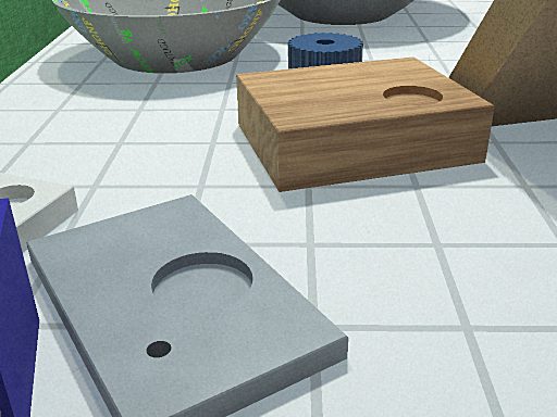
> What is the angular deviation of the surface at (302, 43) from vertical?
89 deg
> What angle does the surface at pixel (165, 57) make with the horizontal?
49 deg
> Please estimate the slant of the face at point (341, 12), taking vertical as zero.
51 deg
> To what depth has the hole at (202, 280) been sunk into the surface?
0.2 inches
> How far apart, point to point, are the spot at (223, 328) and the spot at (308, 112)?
5.2 inches
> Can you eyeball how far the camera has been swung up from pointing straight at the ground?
60 deg
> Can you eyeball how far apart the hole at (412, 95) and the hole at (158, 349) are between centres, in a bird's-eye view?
7.4 inches
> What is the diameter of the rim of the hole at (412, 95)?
1.1 inches
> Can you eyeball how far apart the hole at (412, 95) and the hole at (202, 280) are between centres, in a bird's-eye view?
6.1 inches
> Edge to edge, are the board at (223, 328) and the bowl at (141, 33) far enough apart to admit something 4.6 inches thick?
yes
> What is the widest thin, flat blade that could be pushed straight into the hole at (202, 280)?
1.4 inches
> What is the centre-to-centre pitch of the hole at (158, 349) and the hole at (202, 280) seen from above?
1.4 inches
